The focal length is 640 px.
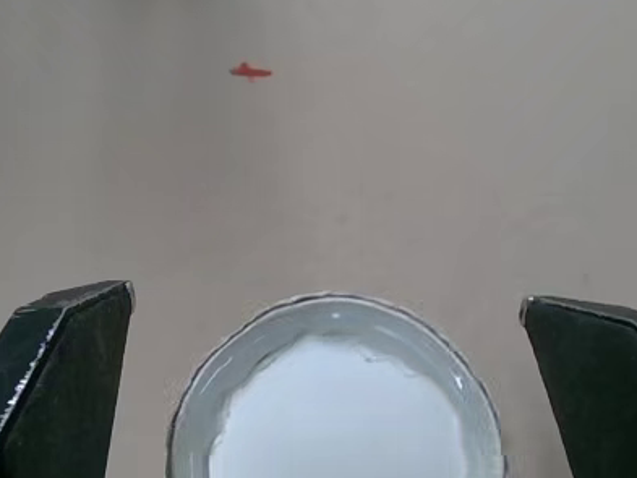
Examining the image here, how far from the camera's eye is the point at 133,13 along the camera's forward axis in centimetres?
27.8

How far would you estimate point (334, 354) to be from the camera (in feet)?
0.465

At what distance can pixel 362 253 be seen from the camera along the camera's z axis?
0.681 ft

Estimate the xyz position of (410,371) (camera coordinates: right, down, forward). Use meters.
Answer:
(0.021, 0.030, 0.143)

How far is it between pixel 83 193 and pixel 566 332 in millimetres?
182

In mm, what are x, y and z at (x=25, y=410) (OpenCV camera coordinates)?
(-28, 17, 59)

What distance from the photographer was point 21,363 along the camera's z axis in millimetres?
64

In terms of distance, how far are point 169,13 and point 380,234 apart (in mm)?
143

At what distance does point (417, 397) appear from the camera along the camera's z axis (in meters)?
0.141

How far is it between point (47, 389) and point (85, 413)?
1.2 cm

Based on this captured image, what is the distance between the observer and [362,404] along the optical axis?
0.139 m

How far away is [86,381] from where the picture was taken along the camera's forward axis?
7.6 cm

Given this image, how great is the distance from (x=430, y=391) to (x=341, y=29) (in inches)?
6.88

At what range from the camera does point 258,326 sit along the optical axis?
0.147 meters

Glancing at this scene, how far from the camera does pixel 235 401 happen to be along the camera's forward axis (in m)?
0.139

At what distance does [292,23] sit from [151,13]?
0.062 meters

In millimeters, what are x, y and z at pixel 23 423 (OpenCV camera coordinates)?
(-28, 18, 59)

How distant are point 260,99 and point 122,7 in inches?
3.37
